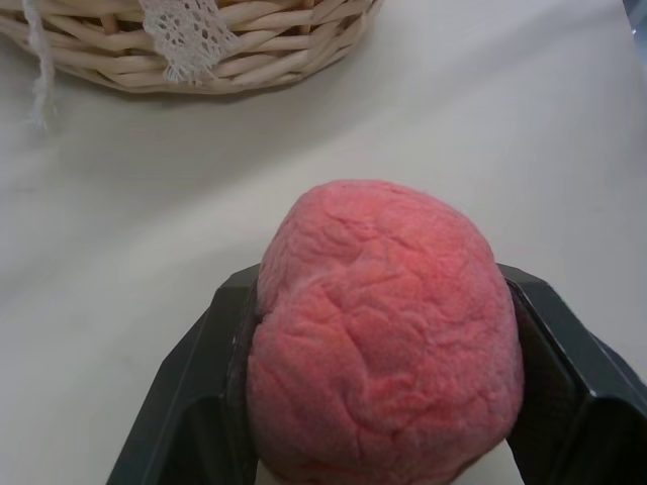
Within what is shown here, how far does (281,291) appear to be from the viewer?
0.221 ft

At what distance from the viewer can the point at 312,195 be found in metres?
0.075

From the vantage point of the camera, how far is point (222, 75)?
0.144 m

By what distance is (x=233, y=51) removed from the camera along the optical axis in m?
0.137

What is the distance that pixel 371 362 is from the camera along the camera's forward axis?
5.7 cm

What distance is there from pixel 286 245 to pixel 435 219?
2.6 cm

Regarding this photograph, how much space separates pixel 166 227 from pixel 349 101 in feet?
0.314

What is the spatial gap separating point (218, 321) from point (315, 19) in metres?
0.120

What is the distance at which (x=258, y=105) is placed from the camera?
16.6 centimetres

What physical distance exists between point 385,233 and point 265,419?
34 mm

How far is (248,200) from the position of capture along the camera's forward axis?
0.139m

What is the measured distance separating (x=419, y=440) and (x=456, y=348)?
0.045ft

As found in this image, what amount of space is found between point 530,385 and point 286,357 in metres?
0.041

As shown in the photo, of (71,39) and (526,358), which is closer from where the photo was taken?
(526,358)

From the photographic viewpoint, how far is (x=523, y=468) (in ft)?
0.228

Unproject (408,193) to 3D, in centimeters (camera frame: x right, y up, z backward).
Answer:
(1.6, 1.0, -7.5)

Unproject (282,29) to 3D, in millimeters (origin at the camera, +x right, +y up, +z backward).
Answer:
(-14, 75, -139)

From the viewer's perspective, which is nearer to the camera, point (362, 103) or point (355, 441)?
point (355, 441)

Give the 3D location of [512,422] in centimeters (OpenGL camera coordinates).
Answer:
(2.9, -2.8, -6.1)

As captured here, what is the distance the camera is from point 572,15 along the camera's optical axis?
0.813 feet

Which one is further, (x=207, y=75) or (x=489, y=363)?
(x=207, y=75)
